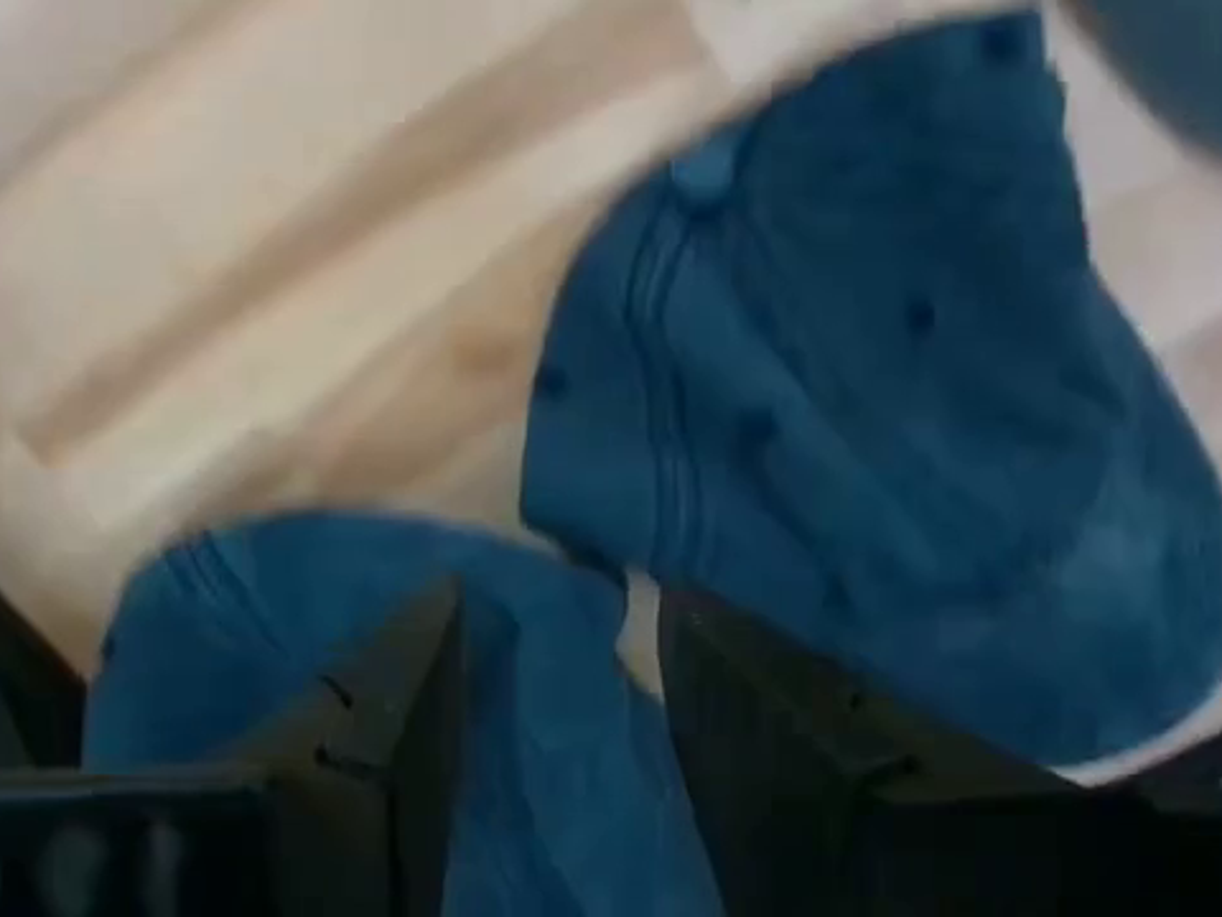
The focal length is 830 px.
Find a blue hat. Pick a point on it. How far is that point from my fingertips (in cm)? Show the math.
Where the fingertips would meet: pixel (570, 610), depth ≈ 11.0 cm
Blue hat: pixel (861, 434), depth ≈ 21.2 cm
Forward = object depth - fingertip depth = 21.2 - 11.0 = 10.2 cm
Right of the fingertips ≈ 8.5 cm
Down from the fingertips ≈ -2.7 cm
Distance = √(forward² + right² + down²) = √(10.2² + 8.5² + (-2.7)²) = 13.5 cm
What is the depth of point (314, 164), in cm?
23.8
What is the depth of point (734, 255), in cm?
21.6
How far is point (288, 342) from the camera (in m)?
0.255
